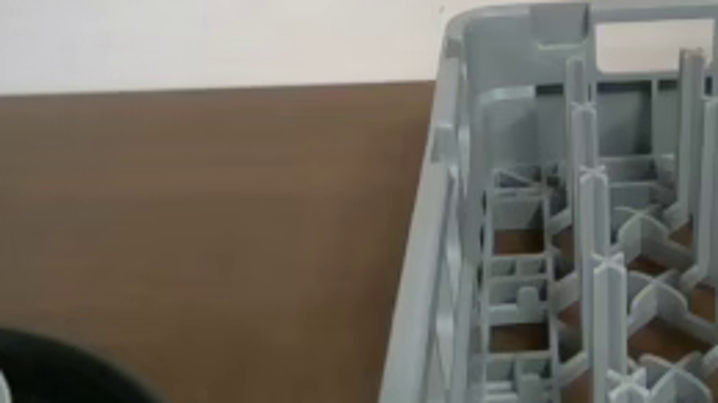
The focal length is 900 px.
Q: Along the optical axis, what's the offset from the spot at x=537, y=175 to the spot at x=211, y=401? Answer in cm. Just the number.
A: -8.2
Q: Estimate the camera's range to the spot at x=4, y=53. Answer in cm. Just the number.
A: 69.8
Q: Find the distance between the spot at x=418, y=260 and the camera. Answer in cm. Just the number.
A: 26.1
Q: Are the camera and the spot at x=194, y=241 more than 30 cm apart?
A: yes
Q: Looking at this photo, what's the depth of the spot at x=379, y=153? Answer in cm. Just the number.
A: 55.4
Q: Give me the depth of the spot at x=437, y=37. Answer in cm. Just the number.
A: 61.9
